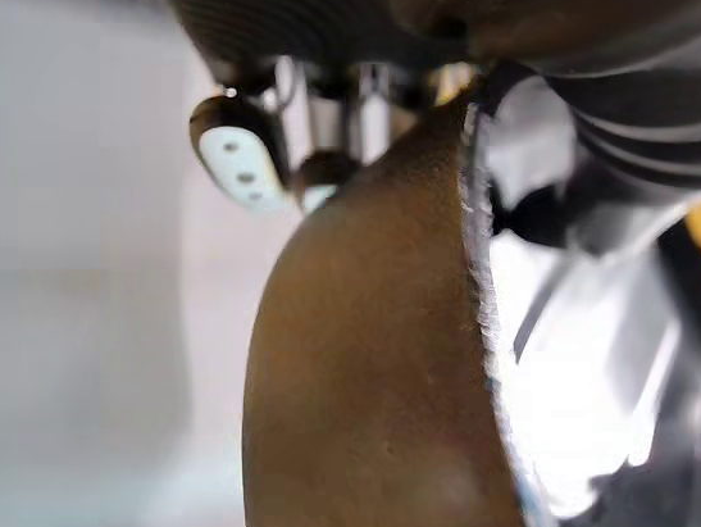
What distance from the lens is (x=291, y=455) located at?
68 mm

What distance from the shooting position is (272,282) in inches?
3.34

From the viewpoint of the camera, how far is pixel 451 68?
75 mm

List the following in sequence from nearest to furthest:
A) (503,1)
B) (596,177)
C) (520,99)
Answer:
(503,1), (520,99), (596,177)

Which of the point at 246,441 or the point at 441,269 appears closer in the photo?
the point at 441,269

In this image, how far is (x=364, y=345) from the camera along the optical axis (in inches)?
2.44

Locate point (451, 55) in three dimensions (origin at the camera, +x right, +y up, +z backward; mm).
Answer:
(18, 37, -68)

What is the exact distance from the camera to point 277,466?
0.232ft

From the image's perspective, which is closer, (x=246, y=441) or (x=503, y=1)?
(x=503, y=1)

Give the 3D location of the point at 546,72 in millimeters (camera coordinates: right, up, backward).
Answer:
(31, 30, -60)

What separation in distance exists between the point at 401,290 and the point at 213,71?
6.6 cm

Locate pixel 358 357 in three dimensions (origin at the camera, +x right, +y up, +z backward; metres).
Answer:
(0.001, -0.015, -0.062)

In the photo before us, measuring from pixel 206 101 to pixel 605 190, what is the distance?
103 millimetres

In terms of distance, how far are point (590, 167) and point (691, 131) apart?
0.03m

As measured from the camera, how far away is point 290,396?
71 mm

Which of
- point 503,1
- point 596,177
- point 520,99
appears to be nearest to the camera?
point 503,1

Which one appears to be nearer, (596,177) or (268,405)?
(268,405)

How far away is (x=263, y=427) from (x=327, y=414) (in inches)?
0.72

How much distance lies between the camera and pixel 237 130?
0.09m

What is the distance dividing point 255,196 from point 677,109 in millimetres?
102

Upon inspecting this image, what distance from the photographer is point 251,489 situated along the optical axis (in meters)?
0.08

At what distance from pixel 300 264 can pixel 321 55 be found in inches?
1.63

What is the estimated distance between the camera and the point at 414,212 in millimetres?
63
